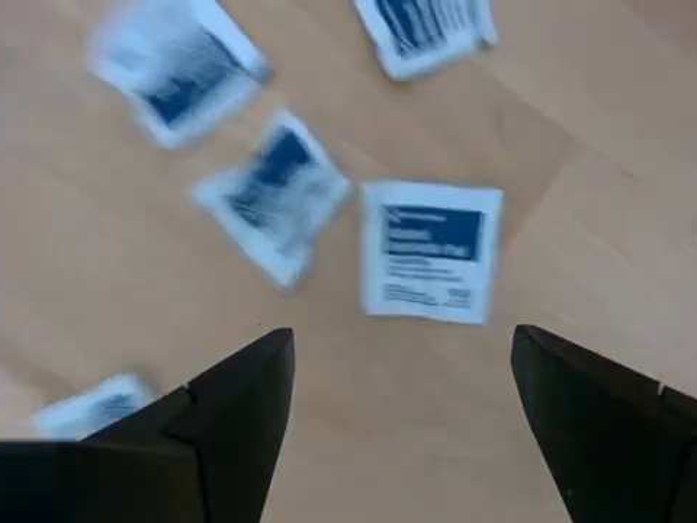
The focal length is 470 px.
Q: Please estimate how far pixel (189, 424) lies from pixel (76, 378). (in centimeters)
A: around 14.7cm
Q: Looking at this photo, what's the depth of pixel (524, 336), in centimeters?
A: around 9.8cm
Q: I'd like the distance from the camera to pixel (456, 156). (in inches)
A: around 6.6in
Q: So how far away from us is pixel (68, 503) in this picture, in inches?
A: around 1.4in
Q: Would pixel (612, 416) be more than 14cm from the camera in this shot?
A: no
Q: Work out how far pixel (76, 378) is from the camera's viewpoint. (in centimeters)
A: around 18.0cm
